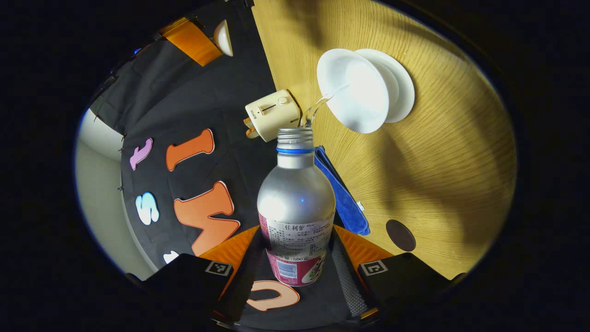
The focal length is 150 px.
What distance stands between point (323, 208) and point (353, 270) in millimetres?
54

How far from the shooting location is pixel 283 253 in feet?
0.326

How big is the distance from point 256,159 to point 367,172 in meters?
0.415

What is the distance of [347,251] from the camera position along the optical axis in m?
0.089

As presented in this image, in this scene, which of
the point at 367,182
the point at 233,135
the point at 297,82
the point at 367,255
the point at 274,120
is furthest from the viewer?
the point at 233,135

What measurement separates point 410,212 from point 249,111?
19.35 inches

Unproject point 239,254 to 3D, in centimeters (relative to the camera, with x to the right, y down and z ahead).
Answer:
(-4.0, 7.1, 8.5)

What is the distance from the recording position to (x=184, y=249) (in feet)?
1.473

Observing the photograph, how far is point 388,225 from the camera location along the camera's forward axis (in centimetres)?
25.0

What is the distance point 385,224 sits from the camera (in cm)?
25.9

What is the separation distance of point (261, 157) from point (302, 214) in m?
0.492

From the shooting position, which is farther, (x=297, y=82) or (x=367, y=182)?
(x=297, y=82)

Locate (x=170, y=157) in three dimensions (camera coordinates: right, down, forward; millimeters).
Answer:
(-582, -60, 506)

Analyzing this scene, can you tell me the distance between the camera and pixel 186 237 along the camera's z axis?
46.0 centimetres

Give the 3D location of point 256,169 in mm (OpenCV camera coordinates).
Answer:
(-151, 5, 559)

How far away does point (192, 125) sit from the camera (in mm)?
504

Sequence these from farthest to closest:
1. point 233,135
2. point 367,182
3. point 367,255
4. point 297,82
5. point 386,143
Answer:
point 233,135 > point 297,82 > point 367,182 > point 386,143 > point 367,255

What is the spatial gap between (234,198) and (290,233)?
513 millimetres

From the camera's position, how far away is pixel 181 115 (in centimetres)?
48.6

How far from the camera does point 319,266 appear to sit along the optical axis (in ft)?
0.374

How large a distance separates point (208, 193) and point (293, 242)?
56.2 cm

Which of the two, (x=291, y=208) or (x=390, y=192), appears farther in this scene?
(x=390, y=192)

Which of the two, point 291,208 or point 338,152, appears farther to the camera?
point 338,152
